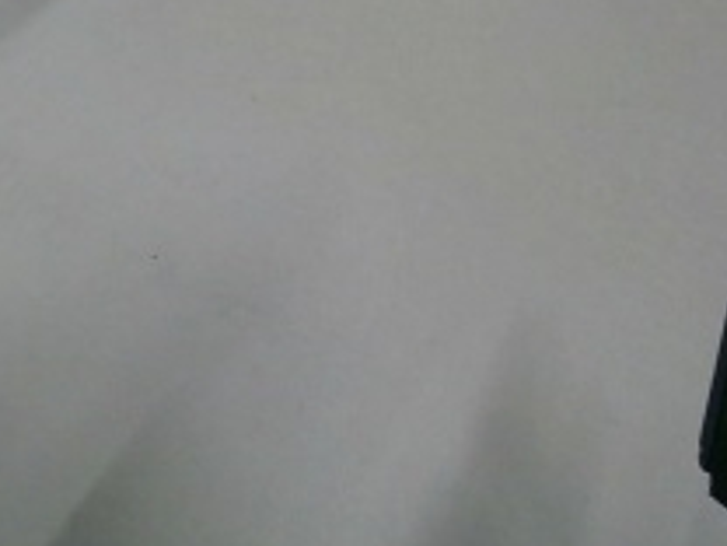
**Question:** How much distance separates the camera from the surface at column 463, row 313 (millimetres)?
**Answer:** I'd say 149 mm.

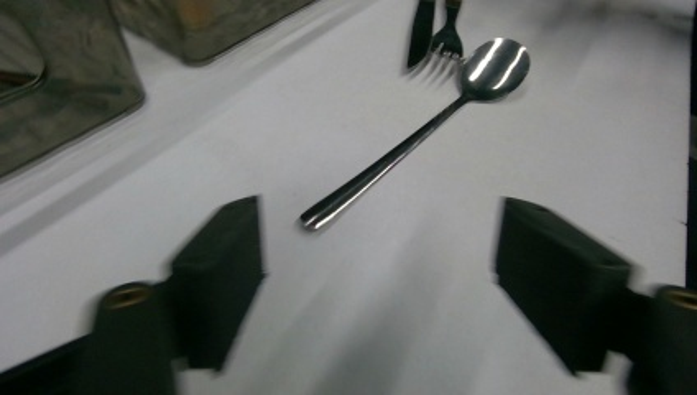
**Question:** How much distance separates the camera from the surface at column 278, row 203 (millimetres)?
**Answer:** I'd say 154 mm.

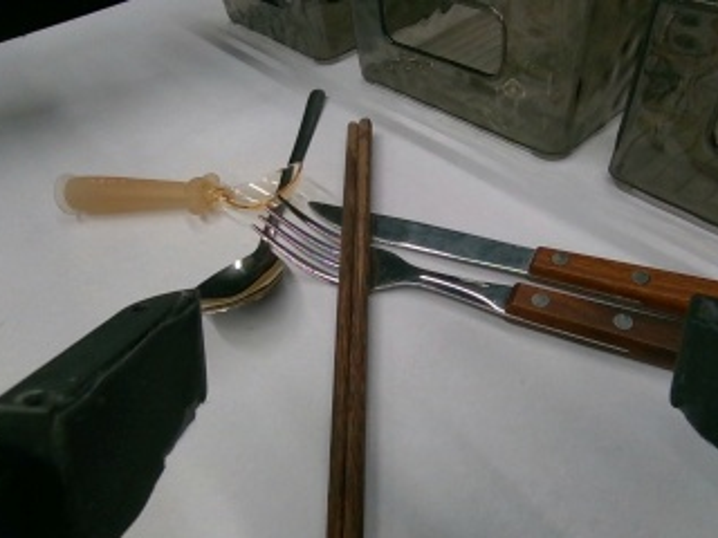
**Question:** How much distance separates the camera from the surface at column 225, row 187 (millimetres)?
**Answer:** I'd say 249 mm.

